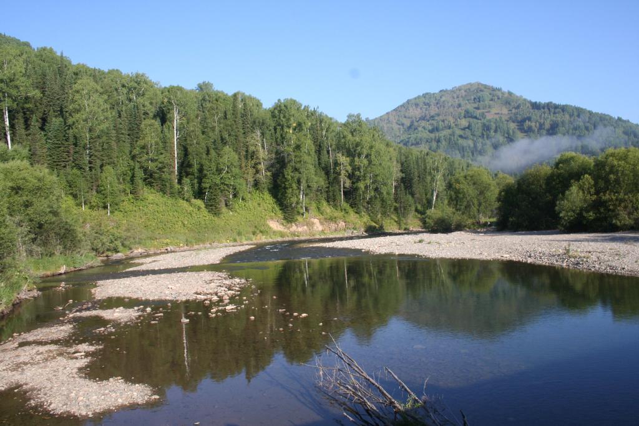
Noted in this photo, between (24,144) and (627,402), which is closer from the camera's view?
(627,402)

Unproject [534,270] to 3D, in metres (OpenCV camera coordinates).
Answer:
(15.79, 4.22, 30.98)

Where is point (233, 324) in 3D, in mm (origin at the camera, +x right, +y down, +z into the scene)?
(-3949, 5076, 19281)

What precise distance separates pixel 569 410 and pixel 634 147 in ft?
180

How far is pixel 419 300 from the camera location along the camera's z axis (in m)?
23.4

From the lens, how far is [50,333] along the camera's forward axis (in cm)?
1888

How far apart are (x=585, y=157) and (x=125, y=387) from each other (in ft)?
214

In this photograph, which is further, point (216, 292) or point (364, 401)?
point (216, 292)

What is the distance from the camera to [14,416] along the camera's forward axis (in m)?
11.2

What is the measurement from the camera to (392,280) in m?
29.8

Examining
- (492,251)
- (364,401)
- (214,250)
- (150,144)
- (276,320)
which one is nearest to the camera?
(364,401)

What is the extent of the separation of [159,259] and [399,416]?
38835mm

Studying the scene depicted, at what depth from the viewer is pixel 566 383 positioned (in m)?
12.2

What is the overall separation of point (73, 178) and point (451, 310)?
56914mm

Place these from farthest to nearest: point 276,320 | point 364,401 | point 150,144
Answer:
point 150,144
point 276,320
point 364,401

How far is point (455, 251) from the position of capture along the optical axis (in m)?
43.8

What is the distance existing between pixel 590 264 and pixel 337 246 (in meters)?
30.6

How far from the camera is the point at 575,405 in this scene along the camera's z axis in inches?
432

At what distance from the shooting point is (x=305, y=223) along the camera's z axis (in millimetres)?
78812

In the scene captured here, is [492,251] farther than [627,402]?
Yes

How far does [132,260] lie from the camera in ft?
146

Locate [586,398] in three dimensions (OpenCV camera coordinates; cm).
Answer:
(717, 497, 1132)

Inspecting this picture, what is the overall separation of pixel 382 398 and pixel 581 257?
28.5 m
